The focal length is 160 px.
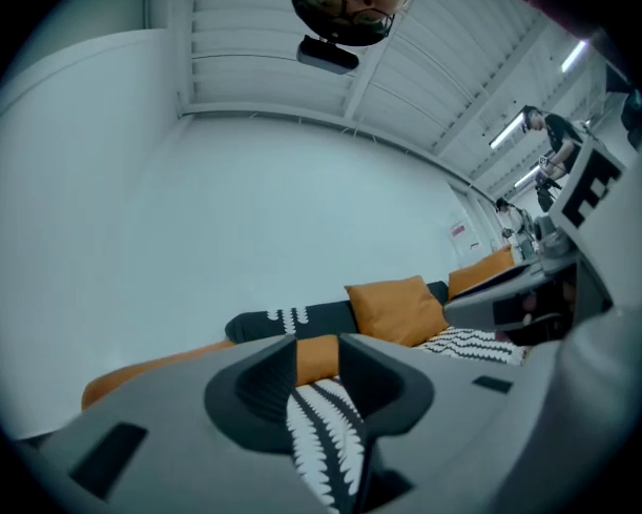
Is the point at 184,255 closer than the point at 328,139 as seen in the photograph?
Yes

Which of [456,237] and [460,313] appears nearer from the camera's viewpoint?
[460,313]

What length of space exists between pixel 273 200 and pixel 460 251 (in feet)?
5.84

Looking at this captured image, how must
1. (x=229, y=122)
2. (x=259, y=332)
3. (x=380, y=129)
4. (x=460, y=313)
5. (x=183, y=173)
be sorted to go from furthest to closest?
1. (x=380, y=129)
2. (x=229, y=122)
3. (x=183, y=173)
4. (x=259, y=332)
5. (x=460, y=313)

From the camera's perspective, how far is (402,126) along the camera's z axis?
1.91m

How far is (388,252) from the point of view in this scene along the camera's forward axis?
3.577 ft

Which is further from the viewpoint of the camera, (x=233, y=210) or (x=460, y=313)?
(x=233, y=210)

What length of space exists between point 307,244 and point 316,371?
662 millimetres

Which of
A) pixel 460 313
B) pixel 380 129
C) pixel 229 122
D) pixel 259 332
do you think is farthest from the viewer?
pixel 380 129

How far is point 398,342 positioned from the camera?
22.06 inches

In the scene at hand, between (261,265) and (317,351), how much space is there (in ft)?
1.67

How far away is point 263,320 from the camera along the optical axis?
64.4 cm

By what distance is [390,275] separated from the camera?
1009 millimetres

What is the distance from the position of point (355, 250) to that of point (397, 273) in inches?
13.64

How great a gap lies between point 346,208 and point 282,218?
0.49 meters

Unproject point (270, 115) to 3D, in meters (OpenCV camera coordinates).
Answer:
(-0.607, -1.696, 1.472)

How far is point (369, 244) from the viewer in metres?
1.07

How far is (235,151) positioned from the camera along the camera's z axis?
111.7 cm

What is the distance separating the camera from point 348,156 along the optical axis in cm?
156.8

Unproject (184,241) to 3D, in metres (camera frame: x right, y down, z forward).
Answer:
(-0.745, -0.085, 0.709)

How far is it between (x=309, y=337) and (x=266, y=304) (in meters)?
0.27

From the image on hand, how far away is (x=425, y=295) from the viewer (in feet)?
2.32

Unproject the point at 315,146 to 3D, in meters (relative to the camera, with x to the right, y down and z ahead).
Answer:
(-0.058, -1.166, 1.474)
